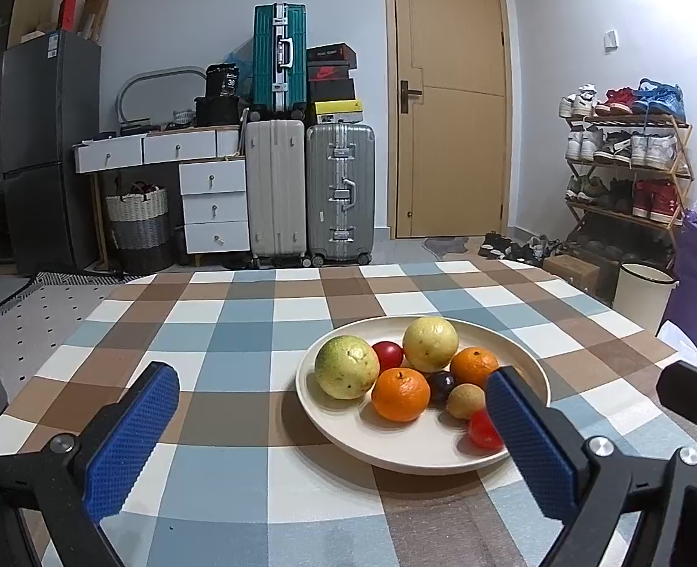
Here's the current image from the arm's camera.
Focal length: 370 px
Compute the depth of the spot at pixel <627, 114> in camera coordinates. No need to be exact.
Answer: Somewhere near 1.1 m.
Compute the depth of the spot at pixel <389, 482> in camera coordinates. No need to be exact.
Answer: Somewhere near 0.2 m.
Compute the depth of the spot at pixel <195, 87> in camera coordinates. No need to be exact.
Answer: Somewhere near 1.9 m.
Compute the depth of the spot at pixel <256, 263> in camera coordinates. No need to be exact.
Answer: Somewhere near 1.9 m.
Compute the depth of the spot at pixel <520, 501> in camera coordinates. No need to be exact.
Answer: Somewhere near 0.2 m.
